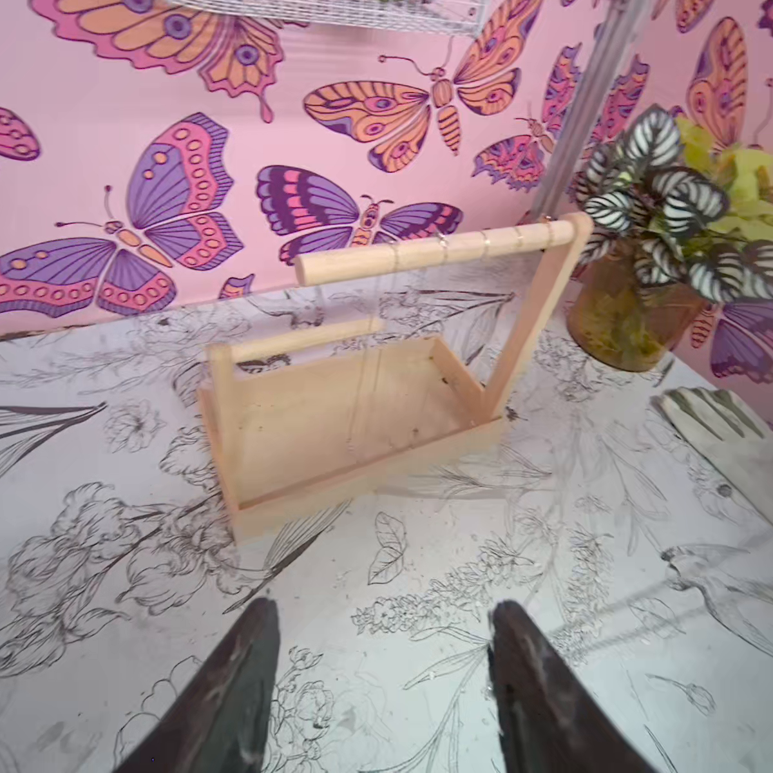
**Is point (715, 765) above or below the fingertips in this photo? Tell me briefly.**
In the photo, point (715, 765) is below the fingertips.

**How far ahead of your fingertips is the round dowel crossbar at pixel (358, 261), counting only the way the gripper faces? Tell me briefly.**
0.202 meters or so.

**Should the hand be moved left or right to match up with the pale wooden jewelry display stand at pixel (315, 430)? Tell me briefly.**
Left, no doubt.

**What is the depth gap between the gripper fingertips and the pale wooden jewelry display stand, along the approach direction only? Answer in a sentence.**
I'd say 0.334 meters.

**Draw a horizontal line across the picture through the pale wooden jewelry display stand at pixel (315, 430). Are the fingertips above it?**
No.

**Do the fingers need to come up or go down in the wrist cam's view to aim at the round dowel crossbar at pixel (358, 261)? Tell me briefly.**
Direction: up.

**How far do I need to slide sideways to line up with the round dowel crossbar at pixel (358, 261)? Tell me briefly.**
Best guess: 0.018 meters to the left.

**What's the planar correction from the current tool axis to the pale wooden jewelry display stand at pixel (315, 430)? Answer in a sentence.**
Move the gripper 0.078 meters to the left and 0.172 meters down.

